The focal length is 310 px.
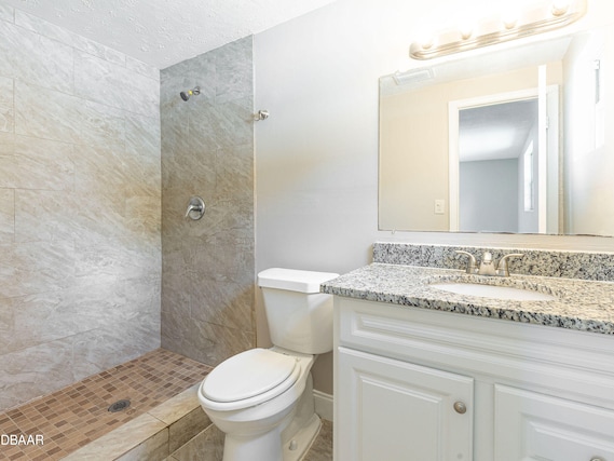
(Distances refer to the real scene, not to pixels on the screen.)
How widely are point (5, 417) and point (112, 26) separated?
2194 millimetres

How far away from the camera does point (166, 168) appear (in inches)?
89.9

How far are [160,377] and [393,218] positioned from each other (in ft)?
5.73

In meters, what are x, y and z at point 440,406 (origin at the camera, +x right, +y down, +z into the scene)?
(0.38, 0.50, 0.88)

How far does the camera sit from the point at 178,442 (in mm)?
1483

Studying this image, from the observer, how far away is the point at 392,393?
0.95 metres

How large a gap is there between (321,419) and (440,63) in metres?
1.85

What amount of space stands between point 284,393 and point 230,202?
1.18 m

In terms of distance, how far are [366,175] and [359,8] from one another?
0.81 meters

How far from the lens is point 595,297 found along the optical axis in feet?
2.95

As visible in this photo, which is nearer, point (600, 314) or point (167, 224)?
point (600, 314)

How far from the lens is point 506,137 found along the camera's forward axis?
1276 mm

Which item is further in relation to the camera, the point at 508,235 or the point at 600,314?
the point at 508,235

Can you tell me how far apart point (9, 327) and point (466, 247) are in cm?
231

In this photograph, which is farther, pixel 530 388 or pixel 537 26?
pixel 537 26

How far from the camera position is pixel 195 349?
7.04 feet

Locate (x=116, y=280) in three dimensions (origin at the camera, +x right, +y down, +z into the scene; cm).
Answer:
(-130, 34, 207)

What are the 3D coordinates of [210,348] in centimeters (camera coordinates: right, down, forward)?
(-65, 79, 207)

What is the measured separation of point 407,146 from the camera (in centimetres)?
144

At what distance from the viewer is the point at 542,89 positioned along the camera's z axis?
1.21m

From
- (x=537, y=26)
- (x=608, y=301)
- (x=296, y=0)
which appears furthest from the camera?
(x=296, y=0)

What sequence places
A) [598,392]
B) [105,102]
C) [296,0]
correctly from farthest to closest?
[105,102], [296,0], [598,392]

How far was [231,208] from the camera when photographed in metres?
1.95
